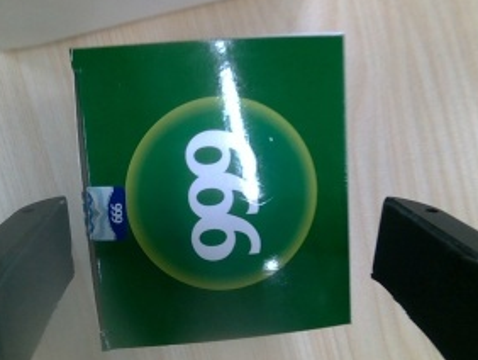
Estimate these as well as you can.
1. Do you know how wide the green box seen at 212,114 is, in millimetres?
74 millimetres
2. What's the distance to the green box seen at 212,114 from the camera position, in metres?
0.102 metres
